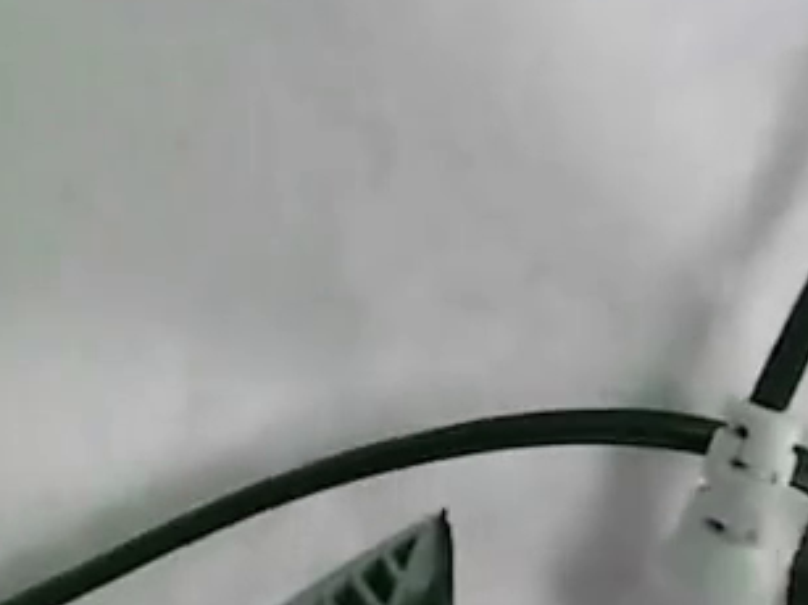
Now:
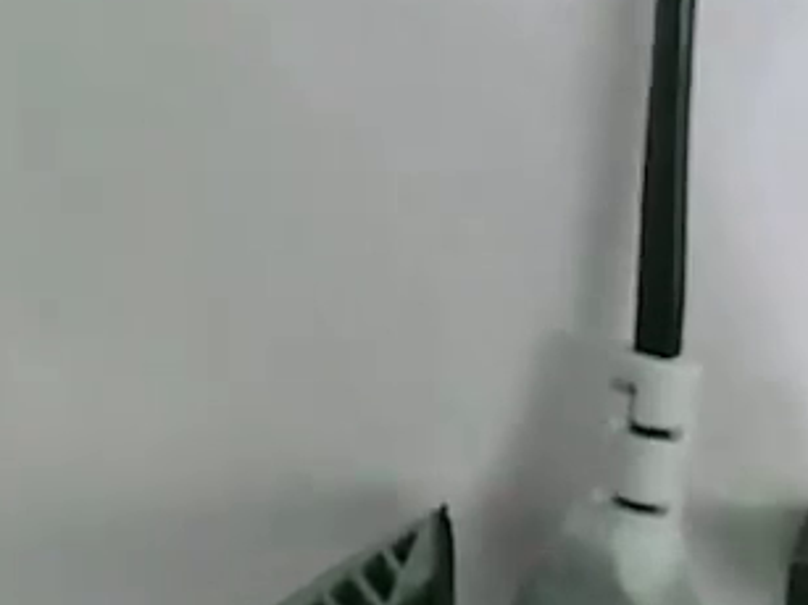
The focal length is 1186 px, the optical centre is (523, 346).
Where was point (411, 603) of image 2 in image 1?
on the gripper
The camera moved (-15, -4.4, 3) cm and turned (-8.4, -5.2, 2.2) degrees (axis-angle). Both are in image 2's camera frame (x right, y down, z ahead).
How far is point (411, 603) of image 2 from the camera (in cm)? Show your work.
Match in image 1: it moves with the camera, so can't triangulate
Estimated depth ≈ 10.8 cm
